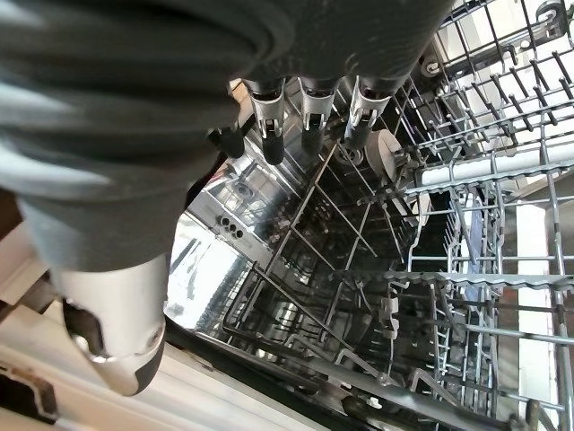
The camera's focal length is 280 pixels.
foreground pick, the spot at pixel column 117, row 171 vs the spot at pixel column 316, row 74 = the spot at pixel column 117, row 171
depth to the spot at pixel column 123, row 370 = 0.077 m
the spot at pixel column 92, row 358 depth value = 0.073 m
the spot at pixel column 251, row 57 camera depth = 0.059 m
the spot at pixel column 316, row 74 distance from the spot at pixel column 273, row 68 = 0.014 m
camera range to the spot at pixel column 273, row 68 = 0.073 m
distance between the spot at pixel column 92, row 358 and the spot at pixel column 145, row 303 = 0.022 m
